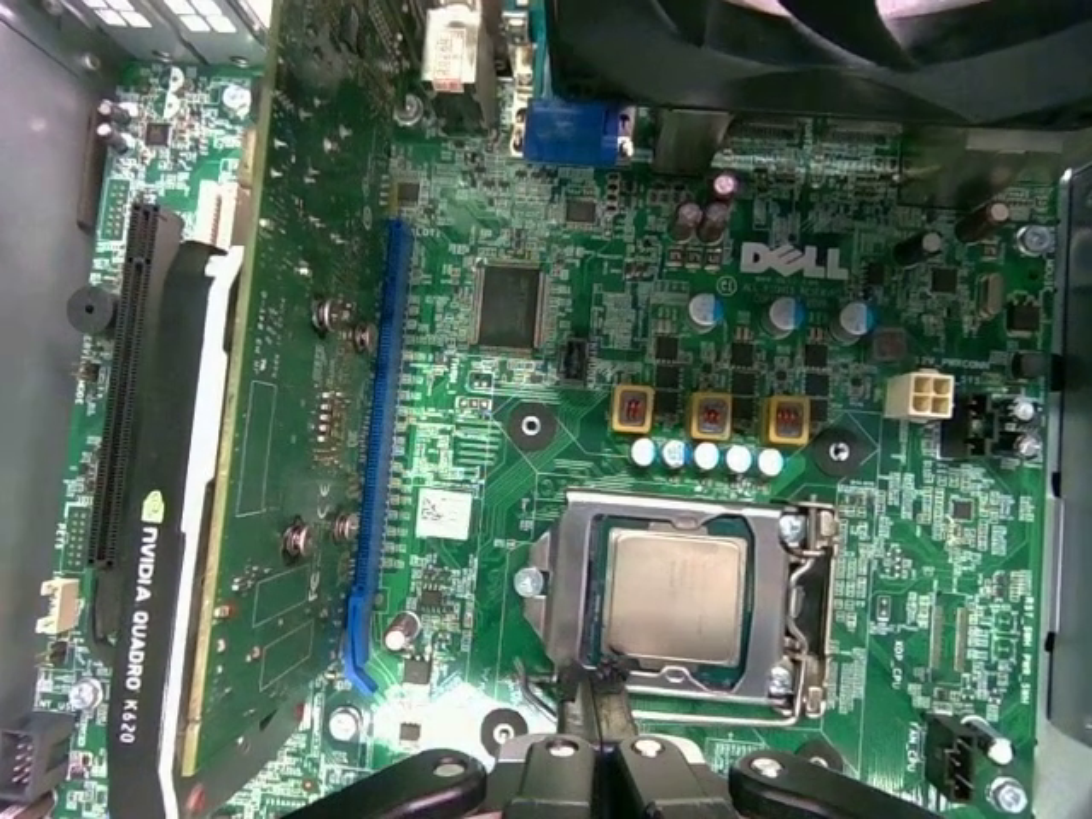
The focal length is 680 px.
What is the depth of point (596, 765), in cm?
10.3
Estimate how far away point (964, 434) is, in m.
0.16
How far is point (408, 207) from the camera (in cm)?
17.2
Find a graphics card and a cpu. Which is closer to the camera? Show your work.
Graphics card: pixel (173, 514), depth ≈ 9.8 cm
Cpu: pixel (678, 594), depth ≈ 15.8 cm
Depths: 9.8 < 15.8
Closer: graphics card
